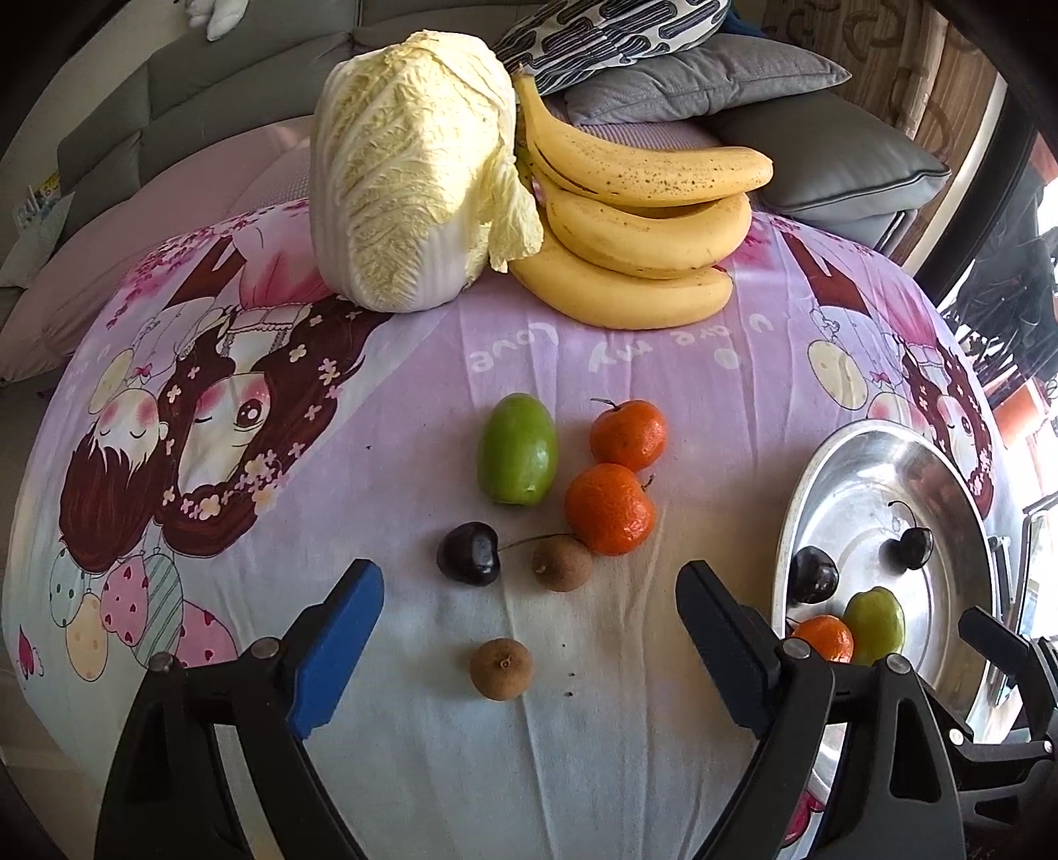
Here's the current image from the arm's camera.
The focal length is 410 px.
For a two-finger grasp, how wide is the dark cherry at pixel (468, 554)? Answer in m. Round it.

Probably around 0.03 m.

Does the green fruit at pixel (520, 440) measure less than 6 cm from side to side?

Yes

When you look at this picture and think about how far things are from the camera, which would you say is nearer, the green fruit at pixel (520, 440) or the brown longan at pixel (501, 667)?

I'd say the brown longan.

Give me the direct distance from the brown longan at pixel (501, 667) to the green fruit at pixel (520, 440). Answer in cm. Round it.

9 cm or so.

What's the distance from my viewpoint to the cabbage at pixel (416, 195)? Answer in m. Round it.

About 0.14 m from the camera.

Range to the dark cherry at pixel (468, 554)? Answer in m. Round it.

Somewhere near 0.16 m.

